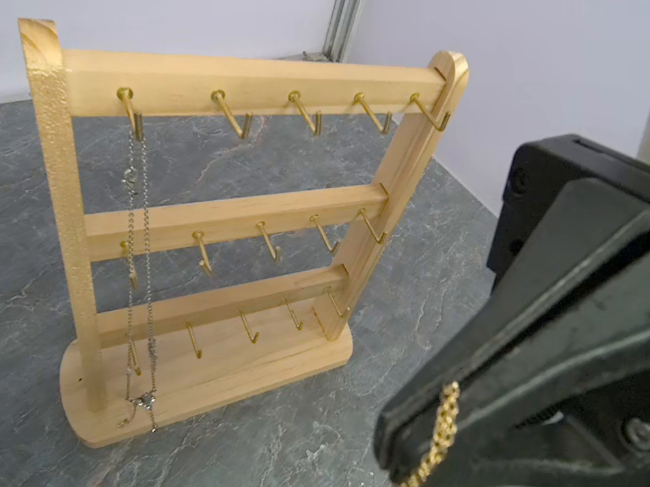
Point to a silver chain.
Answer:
[149,274]

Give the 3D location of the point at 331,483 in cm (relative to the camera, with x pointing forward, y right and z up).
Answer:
(38.0, 0.7, -19.0)

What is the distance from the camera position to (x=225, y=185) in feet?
1.892

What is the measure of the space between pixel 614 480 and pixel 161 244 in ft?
0.823

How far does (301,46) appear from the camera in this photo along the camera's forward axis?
87.0 cm

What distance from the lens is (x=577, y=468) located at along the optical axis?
0.091 meters

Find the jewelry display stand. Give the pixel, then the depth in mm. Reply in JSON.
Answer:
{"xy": [241, 76], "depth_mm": 225}

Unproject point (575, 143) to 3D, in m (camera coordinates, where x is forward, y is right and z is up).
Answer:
(0.119, 0.066, 0.024)

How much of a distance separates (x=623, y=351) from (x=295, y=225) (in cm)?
26.4

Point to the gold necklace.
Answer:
(432, 453)

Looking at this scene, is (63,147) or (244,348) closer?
(63,147)

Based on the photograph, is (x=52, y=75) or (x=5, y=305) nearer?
(x=52, y=75)

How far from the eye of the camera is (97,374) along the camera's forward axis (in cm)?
32.7

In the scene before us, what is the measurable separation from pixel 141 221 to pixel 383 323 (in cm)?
30.8

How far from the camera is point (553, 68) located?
64.8 centimetres

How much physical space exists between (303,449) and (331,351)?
0.093m

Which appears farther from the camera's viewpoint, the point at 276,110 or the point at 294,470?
the point at 294,470

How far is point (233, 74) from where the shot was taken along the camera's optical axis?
223 millimetres

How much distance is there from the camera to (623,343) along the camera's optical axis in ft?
0.239

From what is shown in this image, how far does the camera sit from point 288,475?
376 mm
